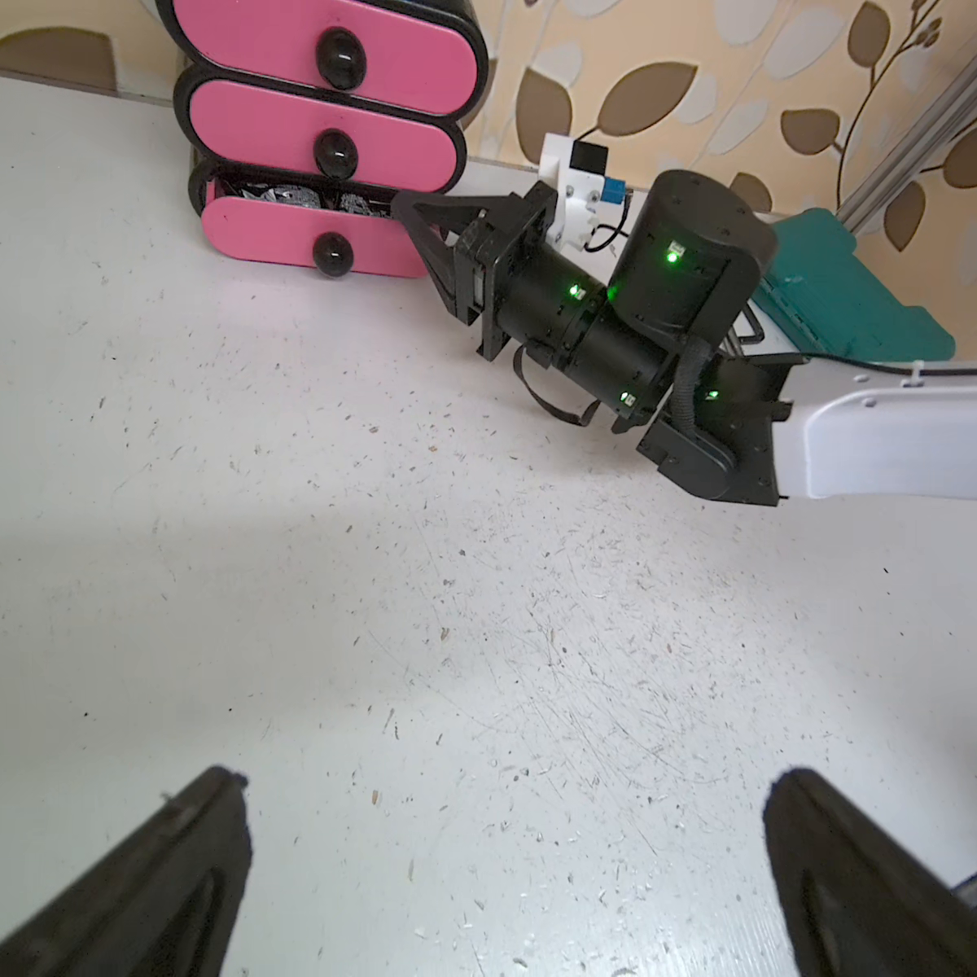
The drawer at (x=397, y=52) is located 16 inches from the end effector's fingertips.
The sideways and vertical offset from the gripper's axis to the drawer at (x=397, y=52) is 3 inches left and 6 inches up.
